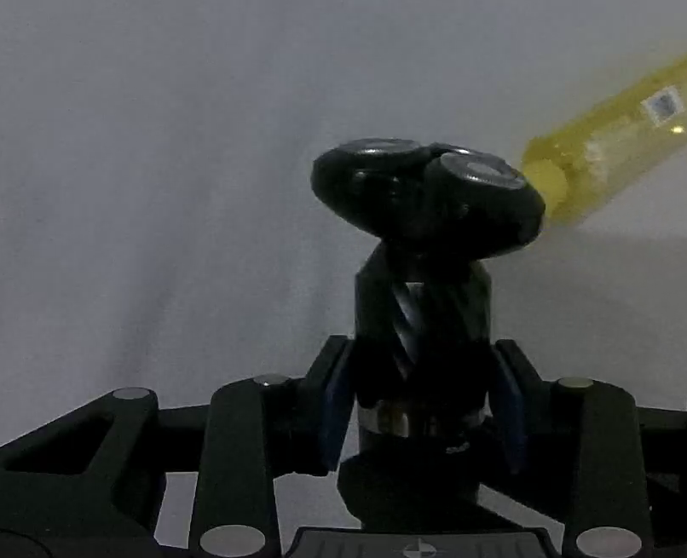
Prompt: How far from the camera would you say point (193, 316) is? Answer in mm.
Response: 207 mm

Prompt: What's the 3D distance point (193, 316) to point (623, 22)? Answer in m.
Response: 0.294 m

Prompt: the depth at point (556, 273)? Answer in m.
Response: 0.285 m

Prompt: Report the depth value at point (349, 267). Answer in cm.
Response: 23.4 cm

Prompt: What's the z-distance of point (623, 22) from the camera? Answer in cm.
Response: 33.1 cm

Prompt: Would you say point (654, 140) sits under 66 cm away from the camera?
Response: yes

